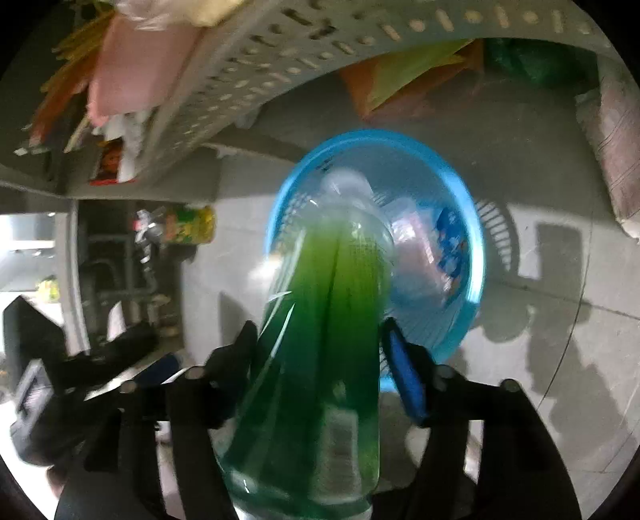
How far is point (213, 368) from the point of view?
78 mm

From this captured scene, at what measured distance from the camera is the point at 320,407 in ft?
0.274

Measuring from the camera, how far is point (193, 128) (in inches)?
8.21

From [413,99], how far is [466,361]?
419 millimetres

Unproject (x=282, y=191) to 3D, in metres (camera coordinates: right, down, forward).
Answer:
(-0.042, -0.088, 0.288)

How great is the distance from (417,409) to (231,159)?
0.995 m

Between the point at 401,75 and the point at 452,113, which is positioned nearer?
the point at 401,75

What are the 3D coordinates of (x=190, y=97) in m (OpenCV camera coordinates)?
(-0.100, -0.132, 0.142)

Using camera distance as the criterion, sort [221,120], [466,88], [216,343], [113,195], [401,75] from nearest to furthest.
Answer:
[221,120] < [401,75] < [466,88] < [113,195] < [216,343]

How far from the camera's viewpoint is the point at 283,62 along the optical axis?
0.350 feet

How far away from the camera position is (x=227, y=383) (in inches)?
2.87

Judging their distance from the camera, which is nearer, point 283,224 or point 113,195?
point 283,224

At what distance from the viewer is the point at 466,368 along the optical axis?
31.8 centimetres

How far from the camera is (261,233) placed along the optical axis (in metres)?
0.709

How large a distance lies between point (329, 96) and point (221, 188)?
0.613 meters

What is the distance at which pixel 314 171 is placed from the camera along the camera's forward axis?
0.881ft

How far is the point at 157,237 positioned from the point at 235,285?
0.397 m

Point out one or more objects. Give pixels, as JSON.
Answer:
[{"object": "green bottle", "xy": [320, 340]}]
